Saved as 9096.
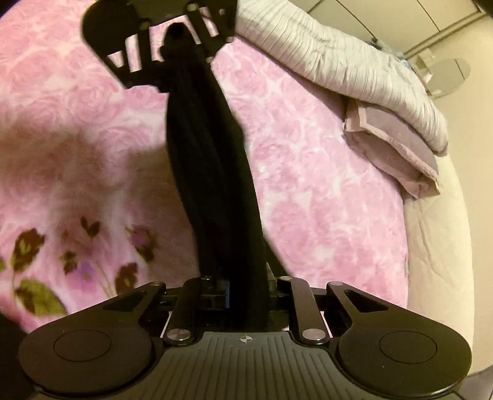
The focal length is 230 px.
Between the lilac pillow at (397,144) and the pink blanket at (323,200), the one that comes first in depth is the pink blanket.
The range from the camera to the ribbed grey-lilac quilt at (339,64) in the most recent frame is 55 centimeters.
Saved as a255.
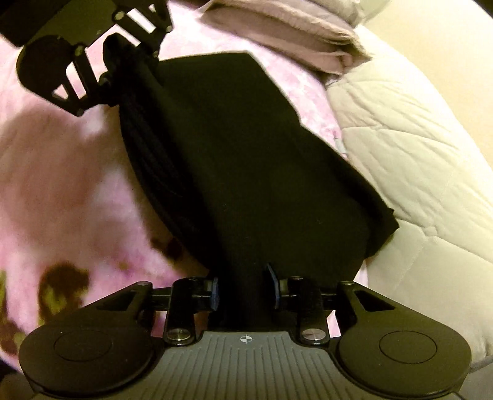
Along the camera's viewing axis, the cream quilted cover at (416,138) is 28 centimeters out.
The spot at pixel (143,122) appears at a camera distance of 16 centimeters.
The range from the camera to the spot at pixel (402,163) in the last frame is 28 centimeters.
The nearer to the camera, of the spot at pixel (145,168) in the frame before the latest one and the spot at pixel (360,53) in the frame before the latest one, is the spot at pixel (145,168) in the frame before the latest one.
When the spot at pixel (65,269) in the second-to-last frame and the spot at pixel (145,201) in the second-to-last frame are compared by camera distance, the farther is the spot at pixel (145,201) in the second-to-last frame.
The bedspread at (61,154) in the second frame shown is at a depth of 16 centimeters.
